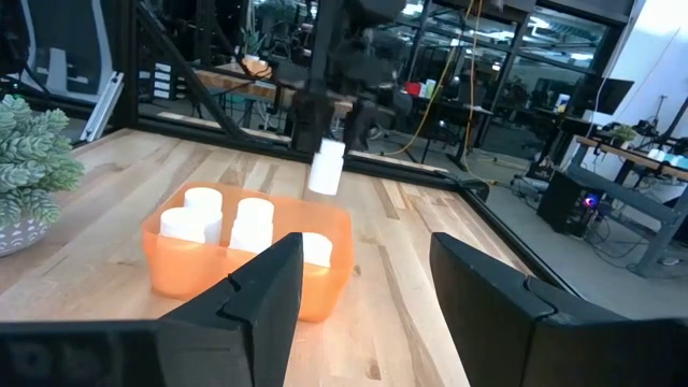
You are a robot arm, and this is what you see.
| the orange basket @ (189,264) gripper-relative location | left: 5.4 inches / down: 4.1 inches / forward: 6.2 inches |
